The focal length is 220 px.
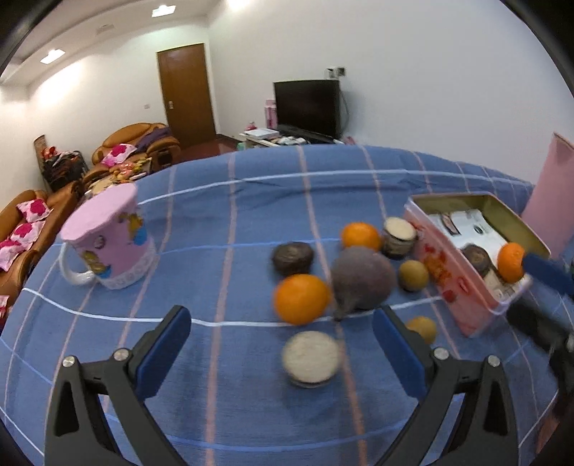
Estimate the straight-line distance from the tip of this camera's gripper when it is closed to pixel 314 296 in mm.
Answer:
27

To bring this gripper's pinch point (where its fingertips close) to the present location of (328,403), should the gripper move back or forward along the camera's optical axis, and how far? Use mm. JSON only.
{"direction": "back", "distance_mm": 23}

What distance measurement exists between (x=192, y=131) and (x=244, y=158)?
13.431 feet

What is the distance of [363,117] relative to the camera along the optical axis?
1.24 meters

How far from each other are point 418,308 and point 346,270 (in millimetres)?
80

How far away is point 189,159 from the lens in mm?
3039

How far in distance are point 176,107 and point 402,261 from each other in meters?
4.25

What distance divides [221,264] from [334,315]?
114mm

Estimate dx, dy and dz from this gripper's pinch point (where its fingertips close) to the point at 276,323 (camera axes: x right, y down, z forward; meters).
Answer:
(-0.003, 0.024, 0.025)

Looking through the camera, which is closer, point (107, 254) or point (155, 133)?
point (107, 254)

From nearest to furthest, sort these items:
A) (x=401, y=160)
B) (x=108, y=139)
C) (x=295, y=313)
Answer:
(x=295, y=313) < (x=401, y=160) < (x=108, y=139)

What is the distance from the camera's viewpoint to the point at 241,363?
0.13 m

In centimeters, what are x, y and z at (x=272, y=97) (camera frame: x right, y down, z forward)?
(-9.0, -158.8, 198.3)

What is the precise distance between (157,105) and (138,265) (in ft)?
13.45

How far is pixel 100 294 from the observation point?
7.05 inches

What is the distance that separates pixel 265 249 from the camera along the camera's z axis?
8.56 inches

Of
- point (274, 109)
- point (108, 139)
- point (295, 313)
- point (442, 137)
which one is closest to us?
point (295, 313)

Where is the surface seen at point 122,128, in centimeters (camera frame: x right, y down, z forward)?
(-254.7, -188.0, 248.3)

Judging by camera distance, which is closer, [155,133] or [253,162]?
[253,162]

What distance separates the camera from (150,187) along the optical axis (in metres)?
0.28

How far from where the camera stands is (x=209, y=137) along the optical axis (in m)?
3.72

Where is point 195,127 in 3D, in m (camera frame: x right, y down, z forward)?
(-1.592, -2.198, 3.449)

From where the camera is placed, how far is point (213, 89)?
3180mm

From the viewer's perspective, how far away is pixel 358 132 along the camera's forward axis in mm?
1337

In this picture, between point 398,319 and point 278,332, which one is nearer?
point 398,319

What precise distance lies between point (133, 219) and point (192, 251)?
0.07m

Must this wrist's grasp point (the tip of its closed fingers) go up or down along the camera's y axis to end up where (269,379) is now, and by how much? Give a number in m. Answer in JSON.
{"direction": "down", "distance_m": 0.052}
